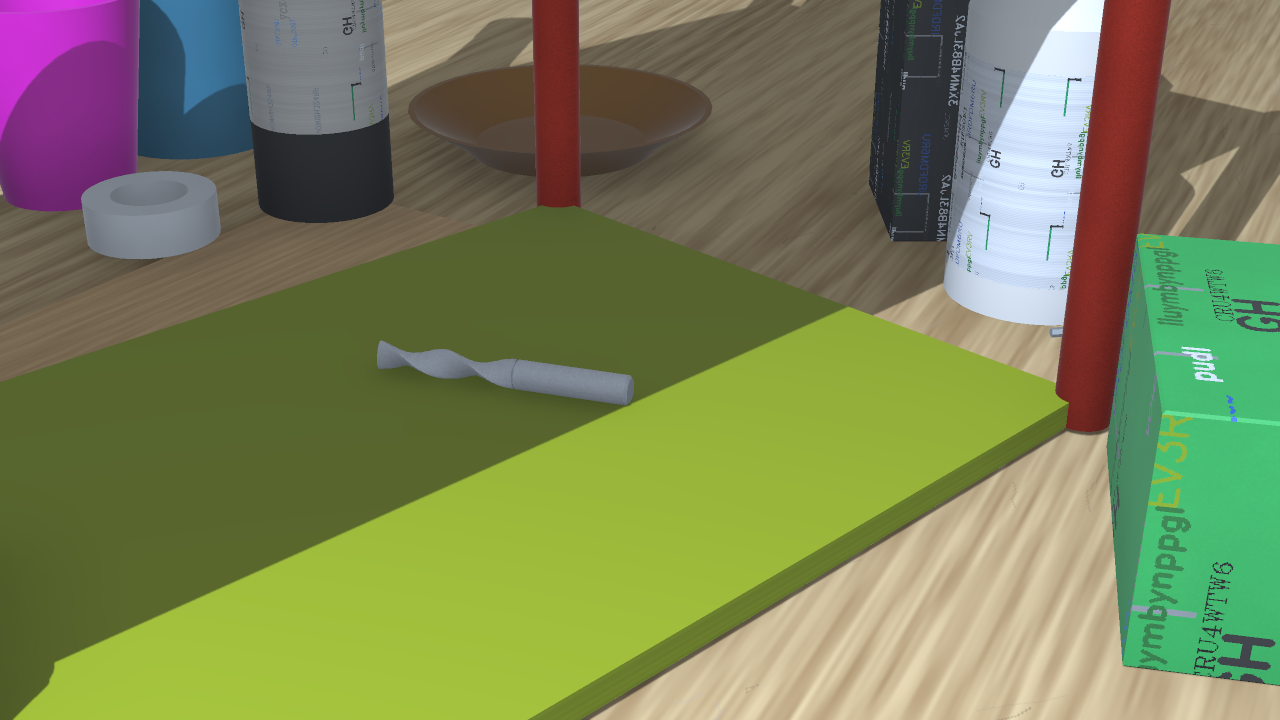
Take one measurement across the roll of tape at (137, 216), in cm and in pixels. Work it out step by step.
Actual size ≈ 5.3 cm
Opposite edges: (85, 222), (217, 207)
Size in the image = √((217 − 85)² + (222 − 207)²) = 133 px
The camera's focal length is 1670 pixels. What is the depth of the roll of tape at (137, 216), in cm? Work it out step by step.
Distance from the camera = focal length × actual size / size in the image = 1670 × 5.3 / 133 = 66.5 cm
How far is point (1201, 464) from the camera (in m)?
0.411
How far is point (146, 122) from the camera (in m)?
0.801
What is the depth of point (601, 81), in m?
0.873
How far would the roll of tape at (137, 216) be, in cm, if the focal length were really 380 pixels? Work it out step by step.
Distance from the camera = focal length × actual size / size in the image = 380 × 5.3 / 133 = 15.1 cm
